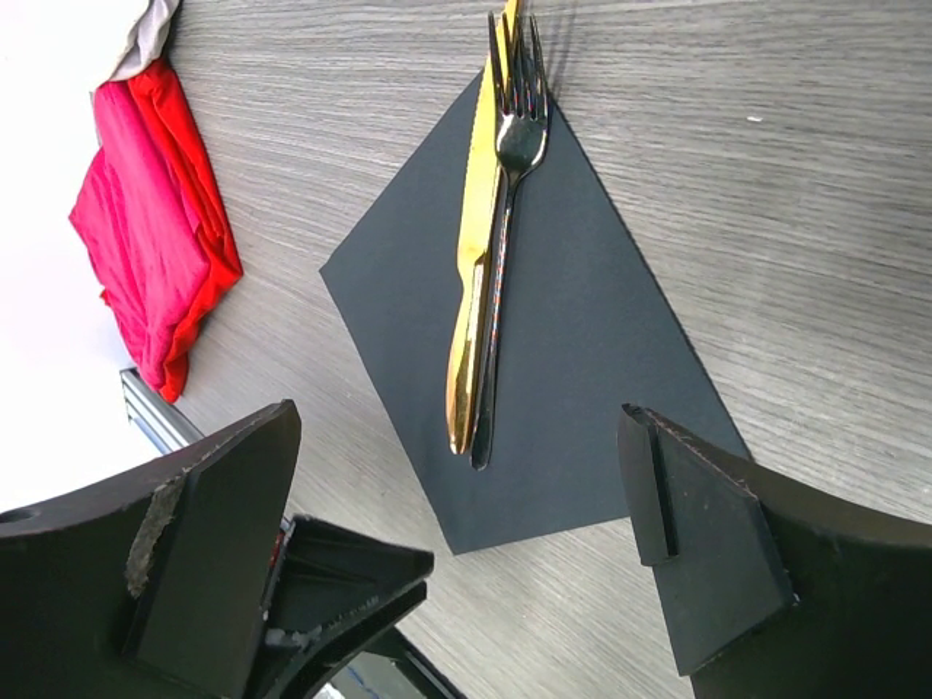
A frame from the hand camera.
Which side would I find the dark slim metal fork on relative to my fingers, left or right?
In the photo, the dark slim metal fork is found to the right of the gripper.
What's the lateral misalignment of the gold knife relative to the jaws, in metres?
The left/right displacement of the gold knife relative to the tool tip is 0.008 m right.
